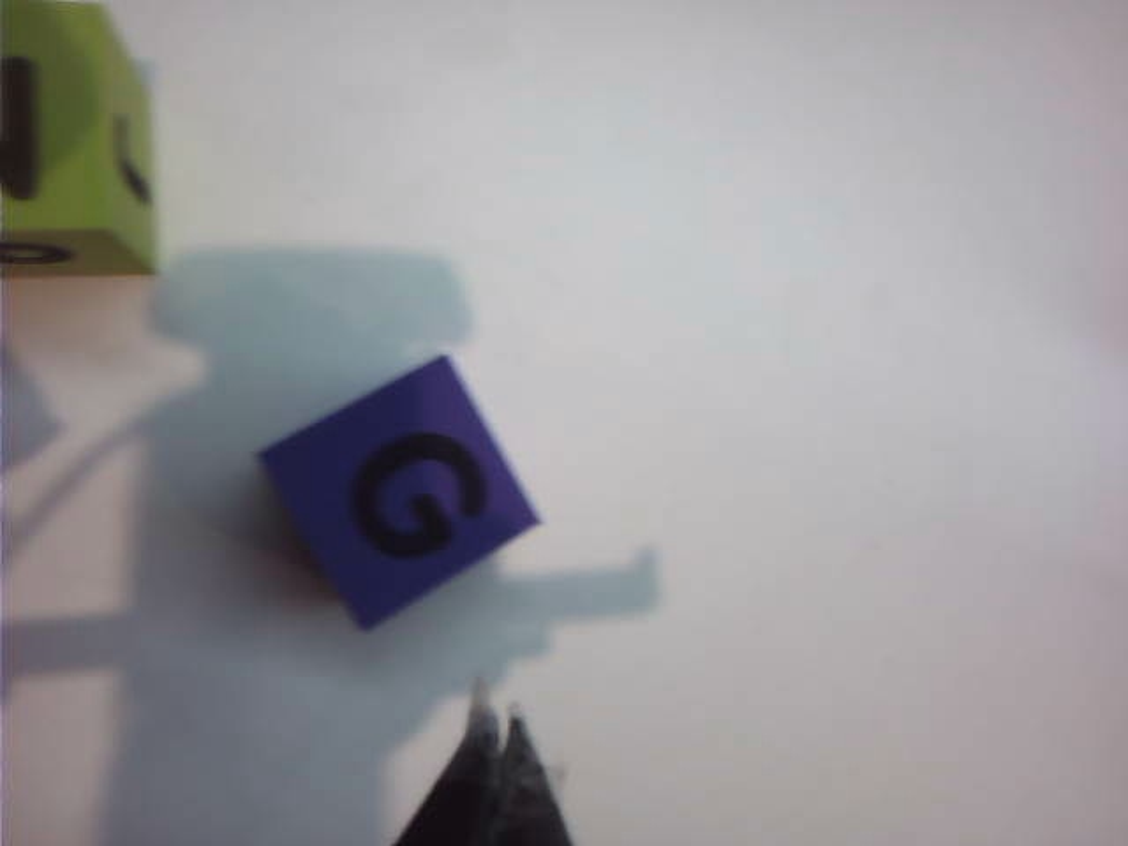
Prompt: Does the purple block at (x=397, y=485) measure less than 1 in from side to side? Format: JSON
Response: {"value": false}

